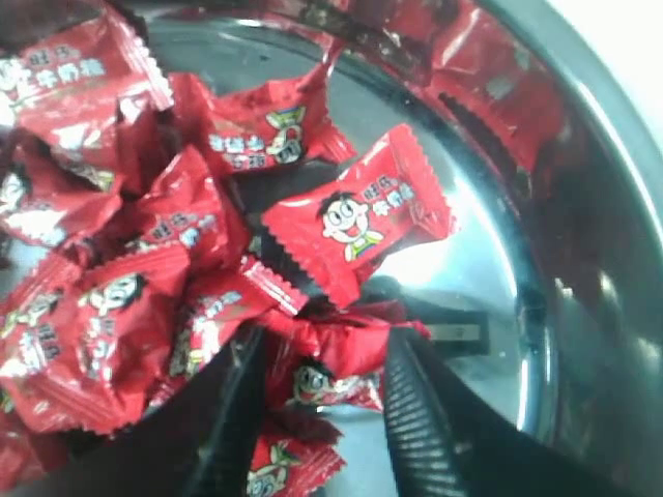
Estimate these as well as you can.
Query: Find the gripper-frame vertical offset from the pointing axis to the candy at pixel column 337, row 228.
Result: It's 27 millimeters up in the gripper's frame.
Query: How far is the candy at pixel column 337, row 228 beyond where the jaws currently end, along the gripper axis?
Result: The candy at pixel column 337, row 228 is 17 millimeters ahead.
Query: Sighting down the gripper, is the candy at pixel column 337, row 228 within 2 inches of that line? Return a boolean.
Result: True
